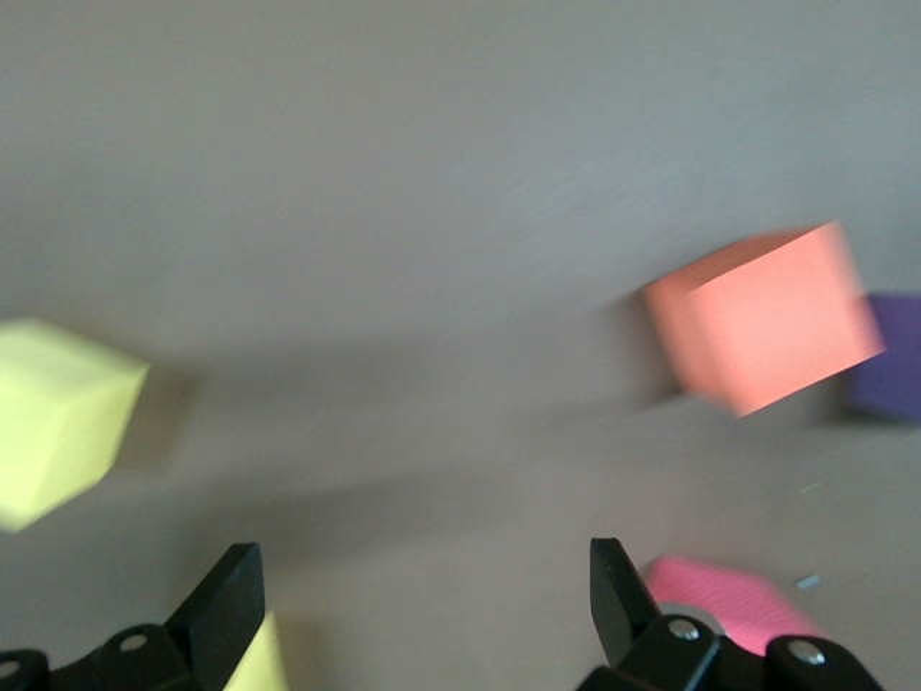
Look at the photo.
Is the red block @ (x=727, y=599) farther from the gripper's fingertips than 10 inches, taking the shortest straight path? nope
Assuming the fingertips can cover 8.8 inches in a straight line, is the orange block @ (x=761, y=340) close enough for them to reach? yep
